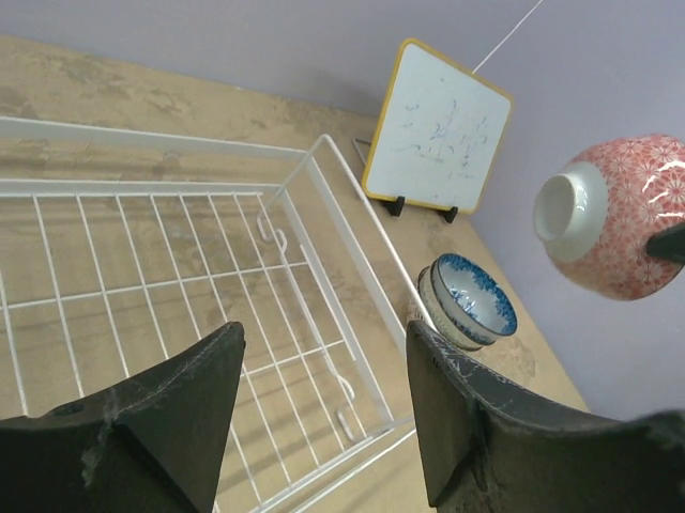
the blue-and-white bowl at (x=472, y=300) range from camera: 20.9 inches.
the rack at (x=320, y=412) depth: 15.0 inches.
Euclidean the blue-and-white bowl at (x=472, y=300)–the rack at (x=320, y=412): 9.9 inches.
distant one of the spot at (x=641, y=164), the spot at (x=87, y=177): The spot at (x=87, y=177).
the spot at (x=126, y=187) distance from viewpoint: 12.8 inches.
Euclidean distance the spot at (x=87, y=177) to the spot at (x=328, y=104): 17.2 inches.
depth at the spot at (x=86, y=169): 14.6 inches.
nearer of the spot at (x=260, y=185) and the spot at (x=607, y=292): The spot at (x=607, y=292).
